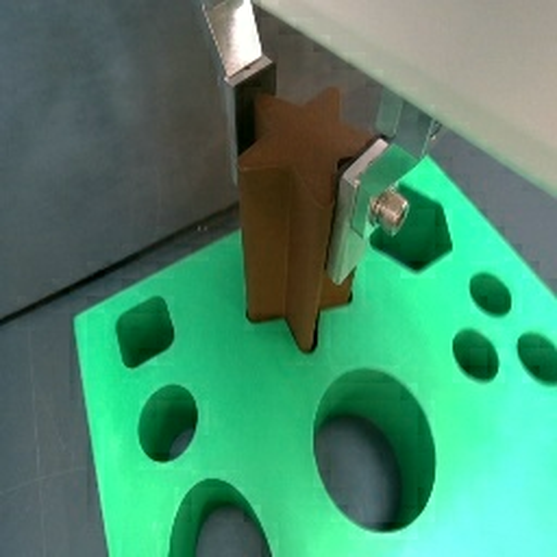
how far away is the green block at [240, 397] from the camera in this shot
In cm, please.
15.5 cm
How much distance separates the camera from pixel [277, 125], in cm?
12.9 cm
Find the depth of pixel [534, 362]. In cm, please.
17.6 cm
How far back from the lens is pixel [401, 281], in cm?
18.0 cm
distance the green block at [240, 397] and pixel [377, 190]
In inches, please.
3.6 in
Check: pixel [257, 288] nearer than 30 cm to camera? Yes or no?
yes
